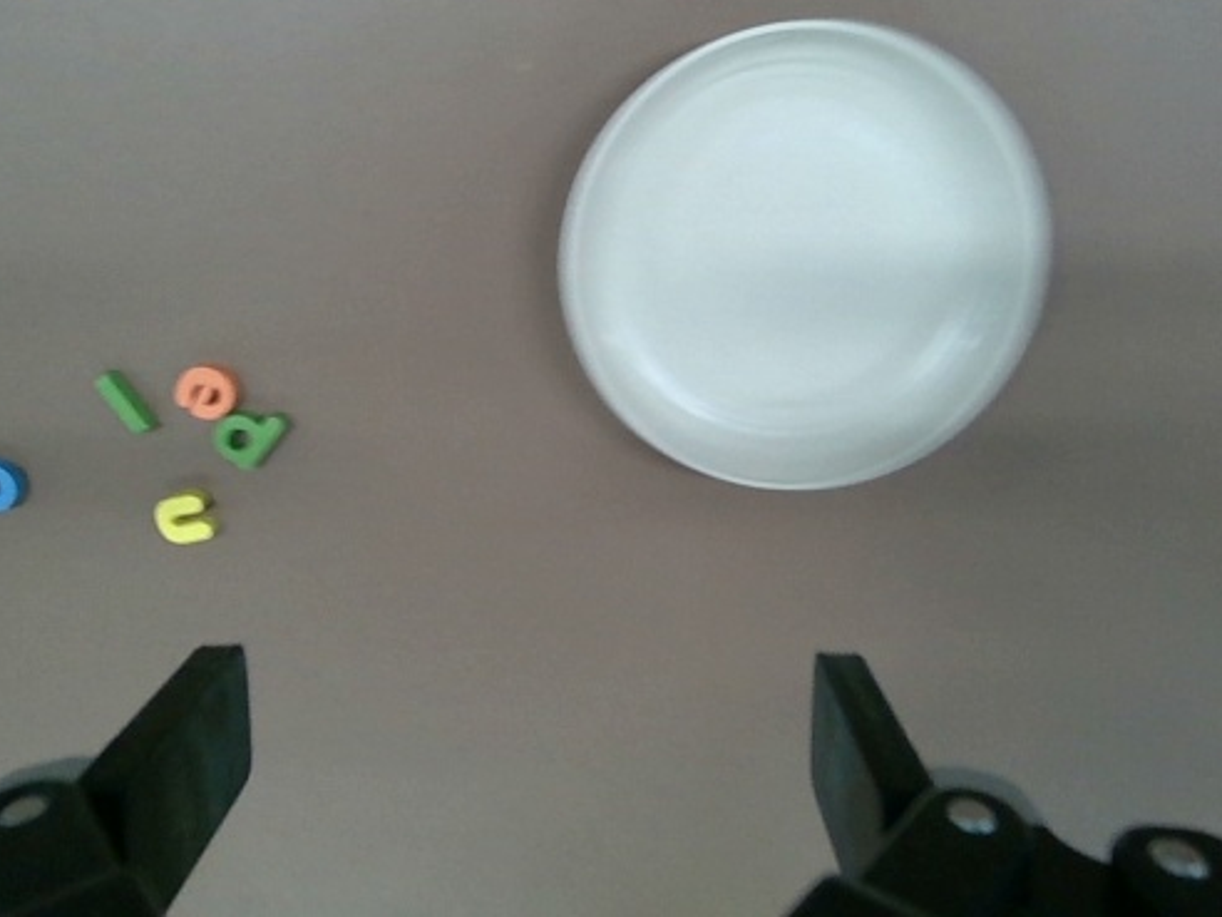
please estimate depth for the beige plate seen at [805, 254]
0.420 meters
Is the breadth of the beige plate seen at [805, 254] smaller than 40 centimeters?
yes
